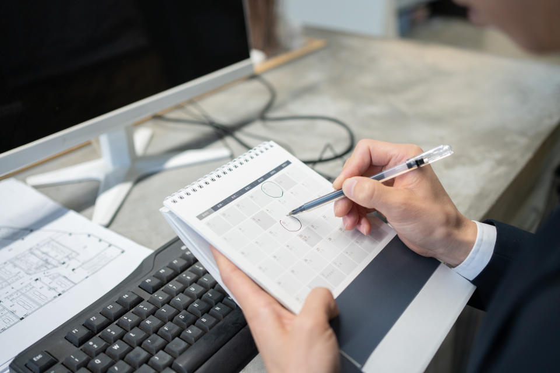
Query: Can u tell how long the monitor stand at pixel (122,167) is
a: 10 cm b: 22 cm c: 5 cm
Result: b
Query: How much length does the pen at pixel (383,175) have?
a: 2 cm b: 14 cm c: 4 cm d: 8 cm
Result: b
